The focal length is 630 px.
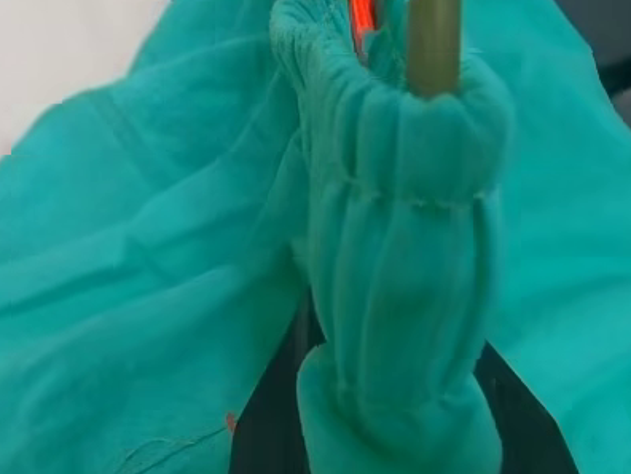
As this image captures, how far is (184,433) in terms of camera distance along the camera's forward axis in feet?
0.359

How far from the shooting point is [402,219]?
0.054m

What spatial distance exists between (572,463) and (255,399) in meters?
0.033

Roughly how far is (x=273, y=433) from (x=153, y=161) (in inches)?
3.74

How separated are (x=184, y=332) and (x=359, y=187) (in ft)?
0.223

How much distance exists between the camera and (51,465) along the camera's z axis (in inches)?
4.54

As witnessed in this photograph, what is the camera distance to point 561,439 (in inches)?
2.54

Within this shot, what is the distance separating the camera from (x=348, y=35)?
0.268 feet

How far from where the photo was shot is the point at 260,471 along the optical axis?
0.061 metres

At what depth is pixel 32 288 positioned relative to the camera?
0.134 meters

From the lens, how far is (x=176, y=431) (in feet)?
0.361

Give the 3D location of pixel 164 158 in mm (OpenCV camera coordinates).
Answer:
(-35, -18, 144)

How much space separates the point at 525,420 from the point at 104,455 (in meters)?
0.080

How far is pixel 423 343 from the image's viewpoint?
57mm

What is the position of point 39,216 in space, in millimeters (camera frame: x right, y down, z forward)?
(-64, -5, 146)

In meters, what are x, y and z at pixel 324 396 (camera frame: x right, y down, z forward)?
(0.001, 0.016, 0.062)

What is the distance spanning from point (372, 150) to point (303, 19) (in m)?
0.037
